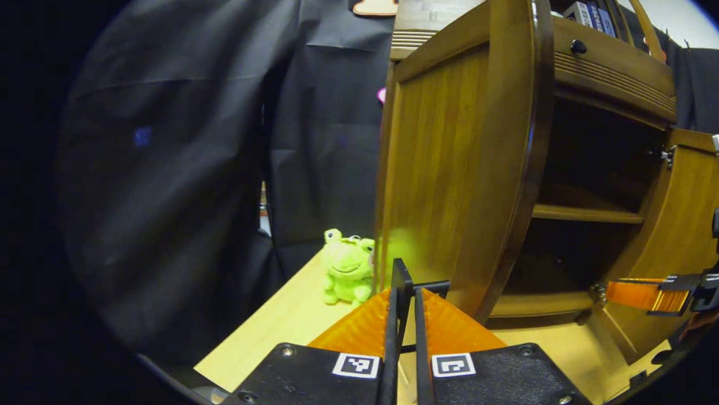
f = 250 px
Prompt: Ranking the green frog plush at column 348, row 267 and the dark knob at column 578, row 46 by distance from the camera, which comes out farther?
Response: Probably the green frog plush.

Prompt: Work out how far pixel column 237, row 205 is from the camera's viewpoint. (in mm)
Response: Maybe 587mm.

Prompt: How much distance separates the camera from pixel column 240, row 193? (in mm)
Response: 585mm from the camera.

Prompt: Give the depth of pixel column 585, row 191 relative to the camera. (in mm)
Response: 405mm, roughly.

Prompt: For this image, determine the depth of pixel column 325, row 81. (in mm)
Response: The camera is 625mm from pixel column 325, row 81.

Prompt: The dark knob at column 578, row 46 is how far from the green frog plush at column 348, row 267? (in mm)
Response: Close to 636mm.

Prompt: Any idea how far pixel column 325, row 81 is from pixel column 240, row 193? (in mm)
Response: Roughly 427mm in a straight line.

